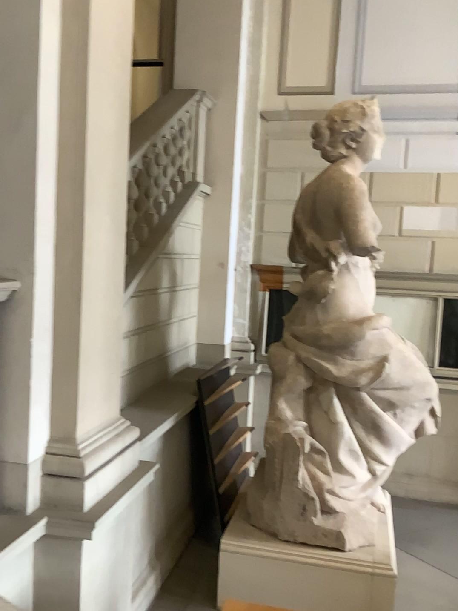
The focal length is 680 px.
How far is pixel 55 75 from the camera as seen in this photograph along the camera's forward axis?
2921 millimetres

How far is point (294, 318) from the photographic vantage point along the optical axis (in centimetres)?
497

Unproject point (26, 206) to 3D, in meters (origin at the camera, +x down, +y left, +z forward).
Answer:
(-0.42, 0.87, 2.88)

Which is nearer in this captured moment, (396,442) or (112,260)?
(112,260)

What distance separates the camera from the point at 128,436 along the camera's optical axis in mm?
3881

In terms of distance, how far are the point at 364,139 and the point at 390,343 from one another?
1.49 metres

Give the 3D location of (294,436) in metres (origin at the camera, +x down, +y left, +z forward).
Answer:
(0.92, -0.46, 4.80)

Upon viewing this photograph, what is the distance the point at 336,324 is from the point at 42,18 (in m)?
2.84

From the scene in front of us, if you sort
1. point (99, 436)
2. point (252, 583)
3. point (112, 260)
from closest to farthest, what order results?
point (112, 260)
point (99, 436)
point (252, 583)

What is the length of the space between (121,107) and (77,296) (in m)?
0.90

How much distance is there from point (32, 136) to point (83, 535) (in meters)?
1.77

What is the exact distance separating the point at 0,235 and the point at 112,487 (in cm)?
135

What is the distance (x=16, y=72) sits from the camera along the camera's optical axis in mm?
2847

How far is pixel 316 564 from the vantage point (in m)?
4.57

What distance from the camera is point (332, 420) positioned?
16.0 feet

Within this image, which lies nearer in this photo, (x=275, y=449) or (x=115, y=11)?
(x=115, y=11)

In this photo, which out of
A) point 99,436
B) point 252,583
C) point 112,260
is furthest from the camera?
point 252,583

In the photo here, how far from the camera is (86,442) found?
312 centimetres

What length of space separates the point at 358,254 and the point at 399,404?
1.10 meters

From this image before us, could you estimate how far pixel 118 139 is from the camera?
309 centimetres

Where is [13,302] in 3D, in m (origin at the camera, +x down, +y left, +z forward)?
(-0.01, 0.93, 2.91)

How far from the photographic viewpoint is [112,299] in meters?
3.19

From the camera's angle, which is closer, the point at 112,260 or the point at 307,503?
the point at 112,260
